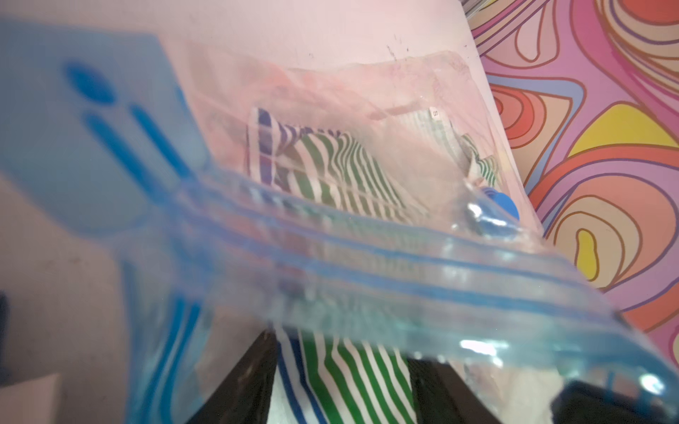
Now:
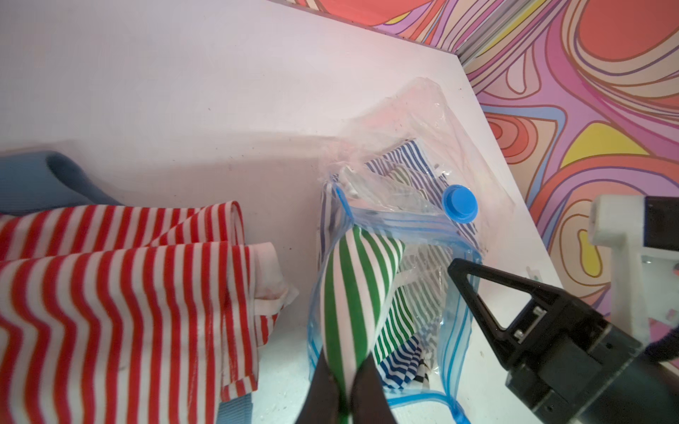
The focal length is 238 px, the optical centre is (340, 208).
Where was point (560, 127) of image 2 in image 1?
[575, 106]
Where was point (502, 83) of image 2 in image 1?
[509, 46]
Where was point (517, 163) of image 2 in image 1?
[519, 147]
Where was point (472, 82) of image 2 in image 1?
[473, 42]
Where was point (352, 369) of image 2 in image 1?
moved
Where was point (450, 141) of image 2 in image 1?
[459, 114]
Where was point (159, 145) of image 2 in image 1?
out of view
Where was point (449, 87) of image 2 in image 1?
[455, 40]
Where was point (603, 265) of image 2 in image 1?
[600, 270]
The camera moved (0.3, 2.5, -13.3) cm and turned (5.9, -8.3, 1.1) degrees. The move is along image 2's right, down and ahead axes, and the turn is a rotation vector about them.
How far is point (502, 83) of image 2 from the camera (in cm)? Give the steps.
Same point in image 1: (509, 46)
Lens distortion: small, but non-square pixels can throw off triangulation
Depth ≈ 57.3 cm
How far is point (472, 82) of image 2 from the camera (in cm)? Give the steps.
Same point in image 1: (473, 42)
Lens distortion: small, but non-square pixels can throw off triangulation
Depth ≈ 62.7 cm
